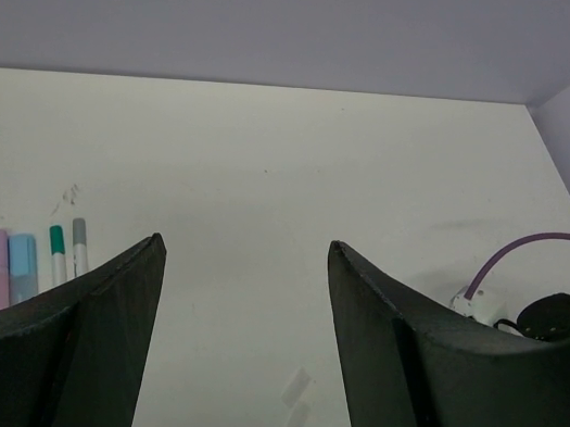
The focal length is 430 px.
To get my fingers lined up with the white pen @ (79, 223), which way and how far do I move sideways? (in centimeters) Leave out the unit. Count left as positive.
19.8
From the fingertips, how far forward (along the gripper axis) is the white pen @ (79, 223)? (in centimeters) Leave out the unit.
19.3
